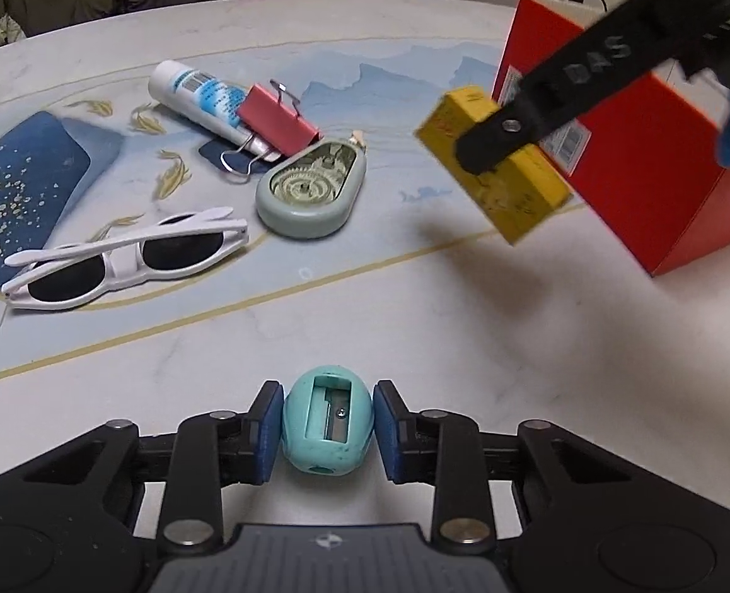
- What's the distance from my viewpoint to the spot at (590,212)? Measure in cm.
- about 30.1 centimeters
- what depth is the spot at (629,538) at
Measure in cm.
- about 5.5 centimeters
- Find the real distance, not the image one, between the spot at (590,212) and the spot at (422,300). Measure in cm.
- about 16.2 centimeters
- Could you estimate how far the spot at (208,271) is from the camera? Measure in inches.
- about 8.5 inches
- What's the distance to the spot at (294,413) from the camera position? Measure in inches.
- about 5.6 inches
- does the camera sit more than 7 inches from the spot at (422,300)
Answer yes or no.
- yes
